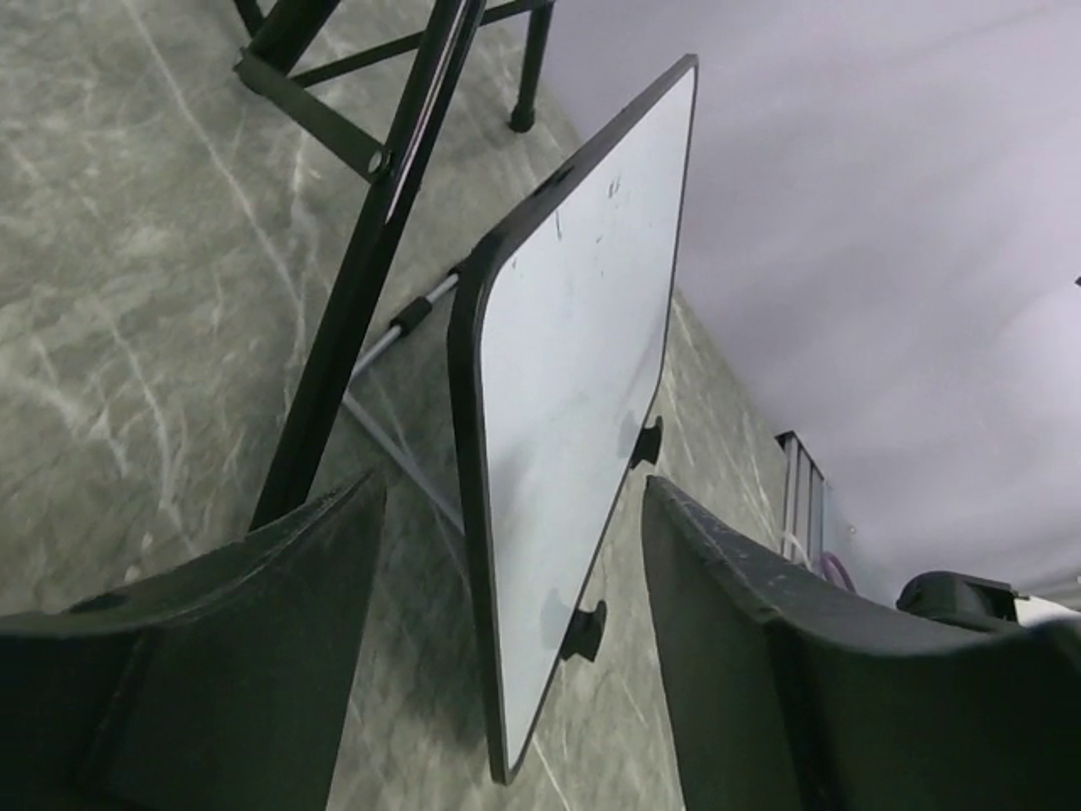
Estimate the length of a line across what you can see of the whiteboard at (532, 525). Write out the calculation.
True span ≈ 21.1 cm
Edges: (500, 779), (581, 149)
Span in the image = √((581 - 500)² + (779 - 149)²) = 635 px
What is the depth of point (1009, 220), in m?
0.563
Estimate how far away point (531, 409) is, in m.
0.176
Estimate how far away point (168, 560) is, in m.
0.207
